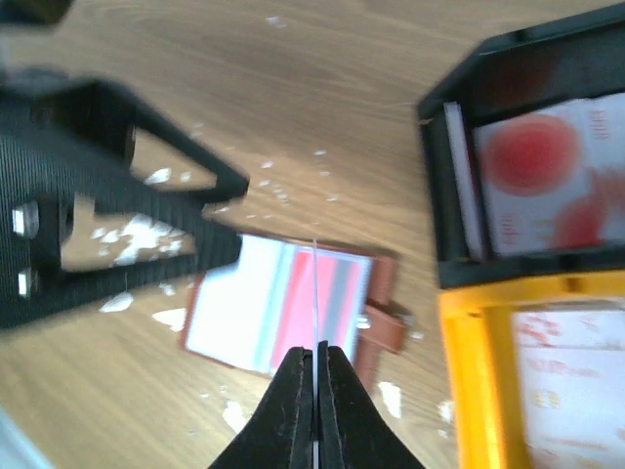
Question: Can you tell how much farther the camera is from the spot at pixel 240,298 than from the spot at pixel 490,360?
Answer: 9.5 cm

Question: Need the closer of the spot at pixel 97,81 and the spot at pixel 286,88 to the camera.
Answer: the spot at pixel 97,81

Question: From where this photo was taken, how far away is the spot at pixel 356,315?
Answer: 24.5 cm

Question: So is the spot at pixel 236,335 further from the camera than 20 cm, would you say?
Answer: yes

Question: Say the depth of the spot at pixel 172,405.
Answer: 30.4 cm

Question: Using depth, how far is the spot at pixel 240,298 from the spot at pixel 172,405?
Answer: 10.7 cm

